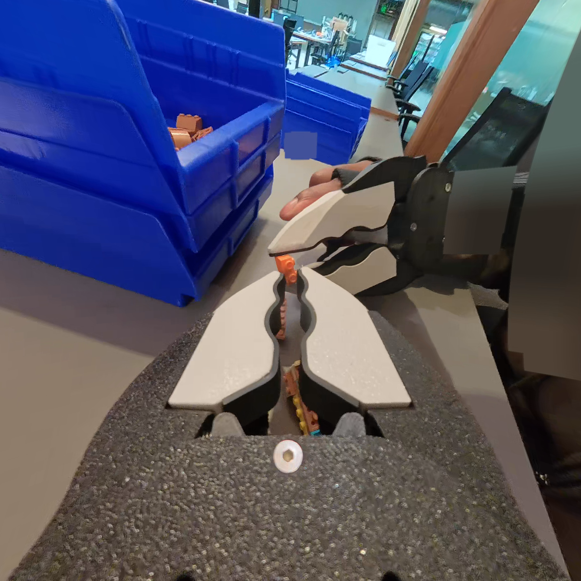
Q1. From the camera, how far is point 176,303 in cm? Roughly is fine.
A1. 21 centimetres

Q2. Find which of the brown bricks seen at 188,132 and point 34,484 lies farther from the camera.
A2. the brown bricks seen at 188,132

Q3. If I'm looking through this camera, how far away is point 185,278 in cm? Roughly is fine.
A3. 17 centimetres

Q4. What's the depth to point 548,493 in cm? Roughly is fine.
A4. 18 centimetres

Q5. Is distance camera to point 121,160 smaller than 5.6 centimetres? Answer yes or no.
A5. no

Q6. How far away does point 372,522 sit from the point where this was shot in cm? Roughly is fine.
A6. 4 centimetres

